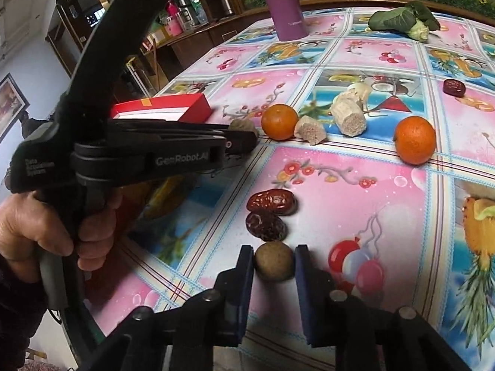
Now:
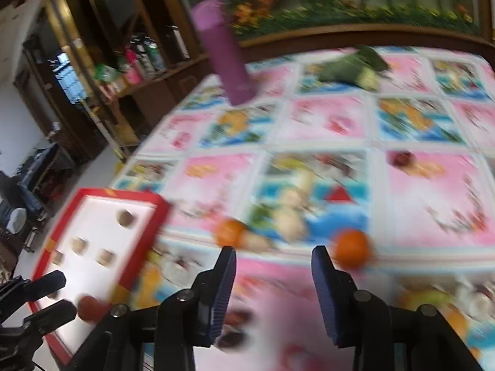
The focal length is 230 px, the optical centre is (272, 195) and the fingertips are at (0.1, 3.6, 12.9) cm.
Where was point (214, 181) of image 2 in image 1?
[261, 90]
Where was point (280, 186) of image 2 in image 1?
[335, 93]
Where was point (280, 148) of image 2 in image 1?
[333, 67]
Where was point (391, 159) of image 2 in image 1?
[445, 88]
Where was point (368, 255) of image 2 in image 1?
[431, 155]
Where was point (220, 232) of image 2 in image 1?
[271, 117]
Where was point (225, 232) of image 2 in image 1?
[278, 115]
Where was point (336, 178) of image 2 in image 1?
[393, 93]
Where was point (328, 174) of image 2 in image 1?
[384, 89]
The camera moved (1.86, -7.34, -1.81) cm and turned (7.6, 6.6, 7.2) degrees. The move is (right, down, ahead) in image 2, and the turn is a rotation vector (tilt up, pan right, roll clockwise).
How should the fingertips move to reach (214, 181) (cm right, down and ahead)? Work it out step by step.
In image 1: (261, 90)
Lens distortion: too large to triangulate
Depth ≈ 29.6 cm
Right of the camera ≈ -7.7 cm
Down from the camera ≈ -1.8 cm
Offset = (right, down, depth) − fingertips = (-7.7, -1.8, 29.6) − (0.1, 3.6, 12.9) = (-7.8, -5.4, 16.7) cm
If I closed now, would that point be between the fingertips? no
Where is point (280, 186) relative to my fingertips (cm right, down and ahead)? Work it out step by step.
In image 1: (335, 93)
Lens distortion: too large to triangulate
Depth ≈ 25.7 cm
Right of the camera = (x − centre x) × depth ÷ focal length = (280 − 272) × 25.7 ÷ 230 = 0.9 cm
Down from the camera = (y − centre y) × depth ÷ focal length = (186 − 195) × 25.7 ÷ 230 = -1.0 cm
Offset = (right, down, depth) − fingertips = (0.9, -1.0, 25.7) − (0.1, 3.6, 12.9) = (0.8, -4.6, 12.8) cm
If I closed now, would that point be between the fingertips? no
